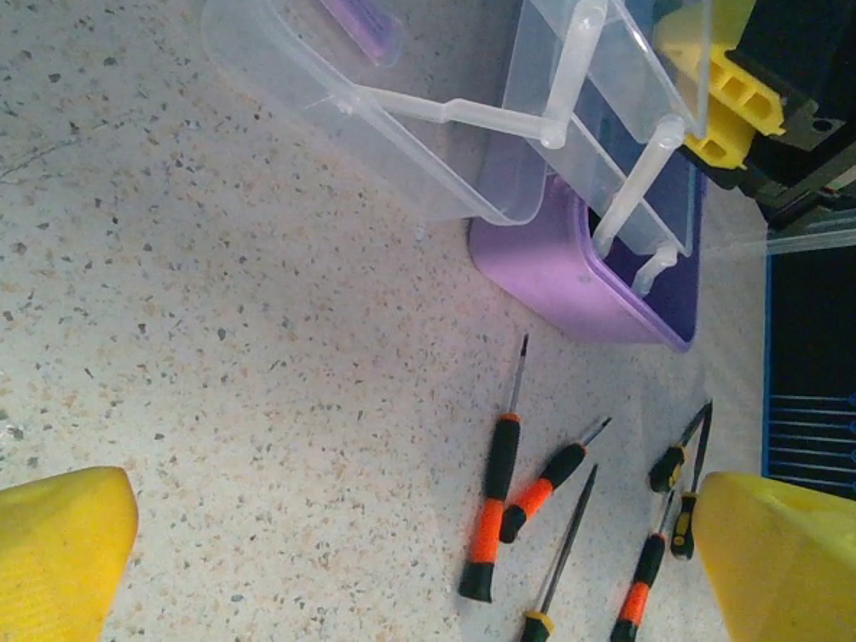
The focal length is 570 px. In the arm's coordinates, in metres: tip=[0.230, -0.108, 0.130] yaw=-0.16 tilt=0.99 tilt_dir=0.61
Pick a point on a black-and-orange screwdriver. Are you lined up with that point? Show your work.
Black-and-orange screwdriver: pixel (638, 584)
Where the gripper would land if lowered vertically: (129, 442)
Offset right in the image ≈ 0.360 m
Offset up in the image ≈ -0.127 m
Image right, in the arm's axes = (cos(yaw), sin(yaw)) = (cos(-0.16), sin(-0.16)) = (0.987, -0.159)
Image up, in the arm's axes = (-sin(yaw), cos(yaw)) = (0.159, 0.987)
Move = offset right × image right + offset up × image up = 0.360 × (0.987, -0.159) + (-0.127) × (0.159, 0.987) = (0.335, -0.183) m
New position = tip + move = (0.230, -0.108) + (0.335, -0.183) = (0.565, -0.291) m
Length of the move = √(0.335² + (-0.183)²) = 0.382 m
Lined up (within 0.02 m)? 0.382 ≥ 0.02, so no
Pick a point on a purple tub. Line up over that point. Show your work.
Purple tub: pixel (544, 259)
Where the gripper would land if lowered vertically: (129, 442)
Offset right in the image ≈ 0.167 m
Offset up in the image ≈ 0.078 m
Image right, in the arm's axes = (cos(yaw), sin(yaw)) = (cos(-0.16), sin(-0.16)) = (0.987, -0.159)
Image up, in the arm's axes = (-sin(yaw), cos(yaw)) = (0.159, 0.987)
Move = offset right × image right + offset up × image up = 0.167 × (0.987, -0.159) + 0.078 × (0.159, 0.987) = (0.177, 0.050) m
New position = tip + move = (0.230, -0.108) + (0.177, 0.050) = (0.407, -0.058) m
Length of the move = √(0.177² + 0.050²) = 0.184 m
Lined up already (within 0.02 m)? 0.184 ≥ 0.02, so no
